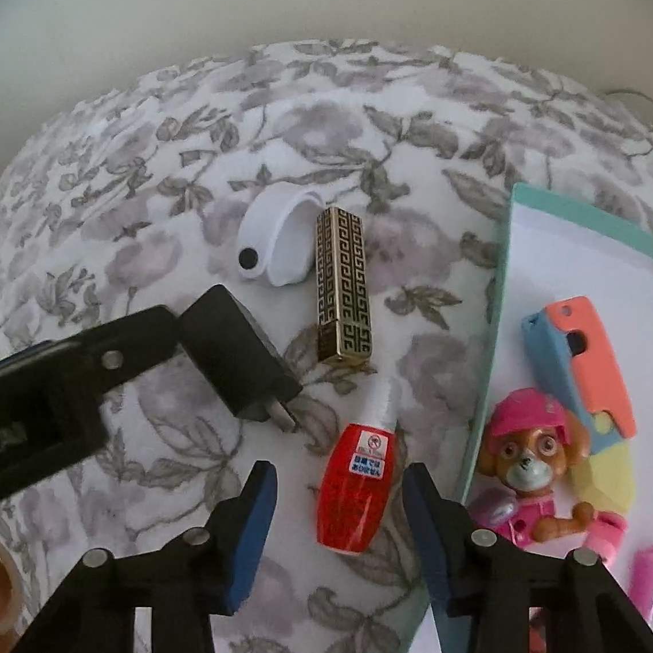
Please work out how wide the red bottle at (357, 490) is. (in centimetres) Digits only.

2.7

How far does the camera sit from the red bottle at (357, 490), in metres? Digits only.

0.133

